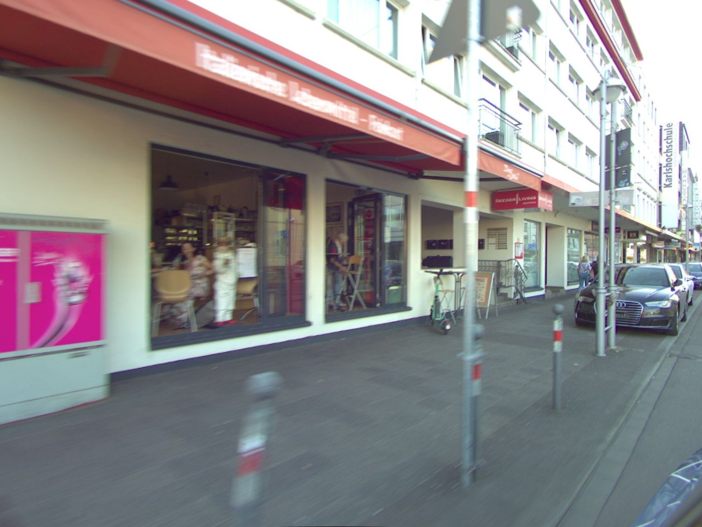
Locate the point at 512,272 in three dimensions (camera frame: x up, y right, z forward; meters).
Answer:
(-0.29, 5.09, 13.96)

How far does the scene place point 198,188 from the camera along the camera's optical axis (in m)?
15.0

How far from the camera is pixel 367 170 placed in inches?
321

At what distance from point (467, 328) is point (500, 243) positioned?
19.5ft

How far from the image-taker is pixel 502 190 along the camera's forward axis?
481 inches

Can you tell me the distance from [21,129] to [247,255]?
3112mm

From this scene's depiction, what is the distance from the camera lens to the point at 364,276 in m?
10.0

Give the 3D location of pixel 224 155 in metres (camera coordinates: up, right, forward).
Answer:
(1.42, -1.73, 5.88)

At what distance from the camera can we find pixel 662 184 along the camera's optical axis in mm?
42358

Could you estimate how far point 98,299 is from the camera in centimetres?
419

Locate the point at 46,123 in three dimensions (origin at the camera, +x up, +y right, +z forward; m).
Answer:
(1.35, -3.05, 4.24)

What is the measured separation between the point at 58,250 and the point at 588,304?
9699 mm

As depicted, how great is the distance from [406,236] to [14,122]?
6.94 metres

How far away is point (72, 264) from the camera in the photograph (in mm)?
4000

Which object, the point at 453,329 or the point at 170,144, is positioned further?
the point at 453,329

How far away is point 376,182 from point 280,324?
3323 millimetres

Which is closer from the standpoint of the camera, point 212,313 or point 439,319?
point 212,313

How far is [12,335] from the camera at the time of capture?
3625 millimetres

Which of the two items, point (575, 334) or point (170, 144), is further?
point (575, 334)

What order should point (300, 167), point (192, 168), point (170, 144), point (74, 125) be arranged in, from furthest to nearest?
point (192, 168)
point (300, 167)
point (170, 144)
point (74, 125)

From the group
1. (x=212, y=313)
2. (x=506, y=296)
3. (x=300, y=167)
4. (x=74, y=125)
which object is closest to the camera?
(x=74, y=125)

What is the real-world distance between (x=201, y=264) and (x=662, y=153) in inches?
1926

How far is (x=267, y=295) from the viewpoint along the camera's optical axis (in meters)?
7.95
